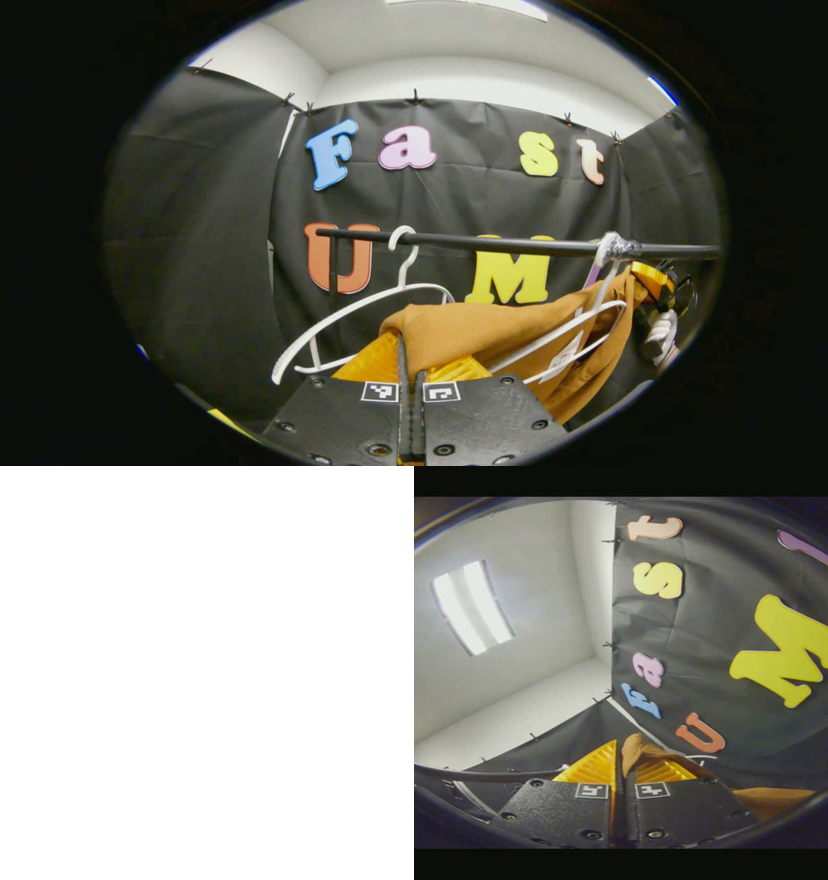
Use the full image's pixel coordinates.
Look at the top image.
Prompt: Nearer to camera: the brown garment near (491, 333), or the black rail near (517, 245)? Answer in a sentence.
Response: In this photo, of the brown garment near (491, 333) and the black rail near (517, 245), the one closer to the camera is the brown garment.

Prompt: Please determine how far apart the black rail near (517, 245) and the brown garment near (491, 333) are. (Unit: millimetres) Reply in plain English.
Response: Straight-line distance, the black rail near (517, 245) to the brown garment near (491, 333): 96 mm.

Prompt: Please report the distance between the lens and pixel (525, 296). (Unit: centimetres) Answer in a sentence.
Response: The camera sees pixel (525, 296) at a depth of 62.3 cm.

